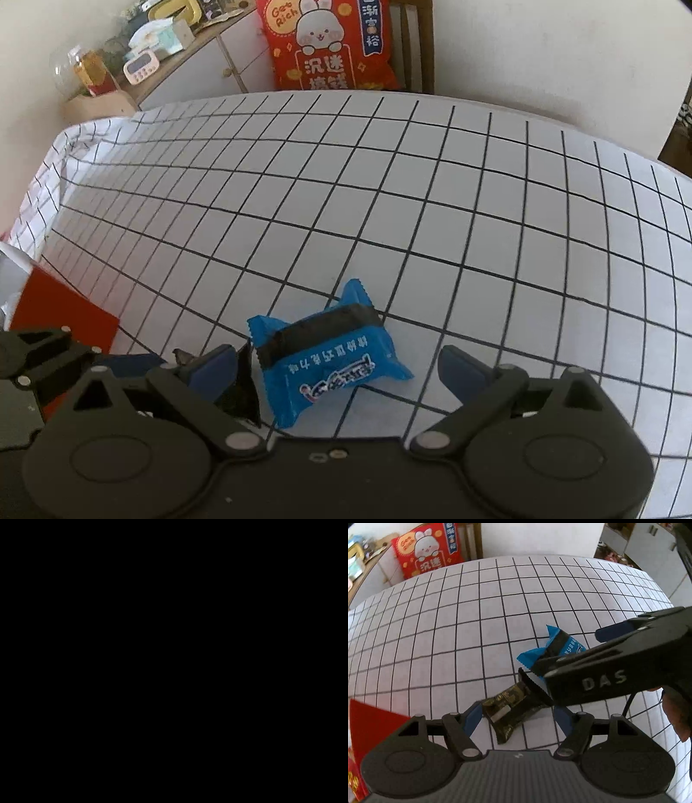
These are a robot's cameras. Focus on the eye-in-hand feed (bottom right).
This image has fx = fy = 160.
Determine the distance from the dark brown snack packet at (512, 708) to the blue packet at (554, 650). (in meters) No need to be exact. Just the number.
0.08

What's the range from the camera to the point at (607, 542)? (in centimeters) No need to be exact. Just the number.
170

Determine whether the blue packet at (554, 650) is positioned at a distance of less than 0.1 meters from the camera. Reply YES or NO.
NO

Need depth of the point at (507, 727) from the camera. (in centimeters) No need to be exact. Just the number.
15

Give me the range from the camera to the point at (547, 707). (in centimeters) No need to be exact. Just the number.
18

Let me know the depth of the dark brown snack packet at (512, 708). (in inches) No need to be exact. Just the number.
6

